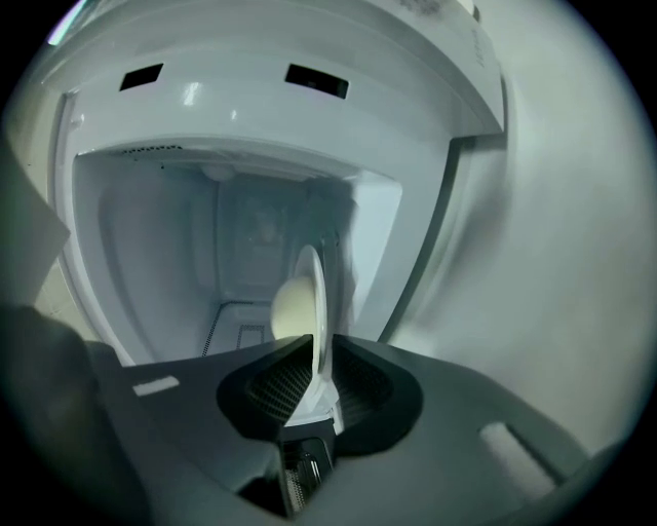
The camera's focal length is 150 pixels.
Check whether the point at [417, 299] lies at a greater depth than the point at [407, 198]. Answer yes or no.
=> yes
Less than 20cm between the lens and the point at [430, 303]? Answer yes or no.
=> yes
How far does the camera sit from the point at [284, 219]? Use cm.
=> 31.3
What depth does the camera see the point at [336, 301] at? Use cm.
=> 12.4
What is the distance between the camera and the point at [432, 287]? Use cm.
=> 10.0
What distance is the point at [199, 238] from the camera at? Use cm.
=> 24.2
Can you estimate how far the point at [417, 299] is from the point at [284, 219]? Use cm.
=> 28.3
